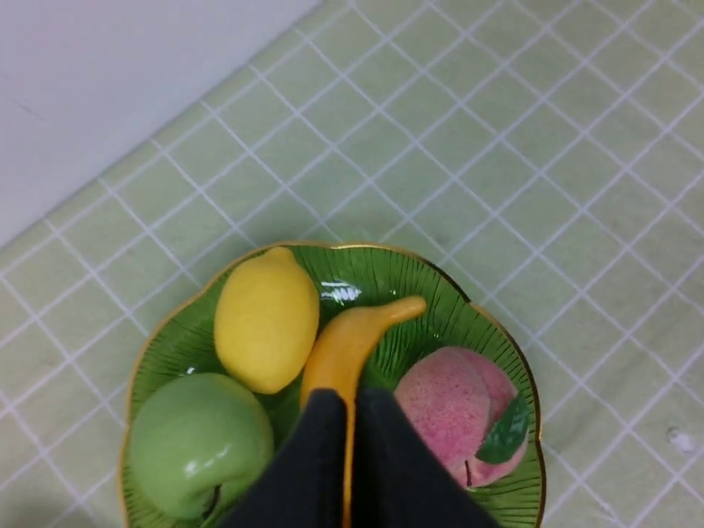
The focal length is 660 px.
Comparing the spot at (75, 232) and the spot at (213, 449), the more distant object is the spot at (75, 232).
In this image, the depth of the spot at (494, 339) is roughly 40.9 centimetres.
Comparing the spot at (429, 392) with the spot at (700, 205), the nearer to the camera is the spot at (429, 392).
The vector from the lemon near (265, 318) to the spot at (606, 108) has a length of 31.9 centimetres.
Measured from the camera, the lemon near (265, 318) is 36.6 centimetres away.
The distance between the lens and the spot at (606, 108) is 51.3 centimetres.
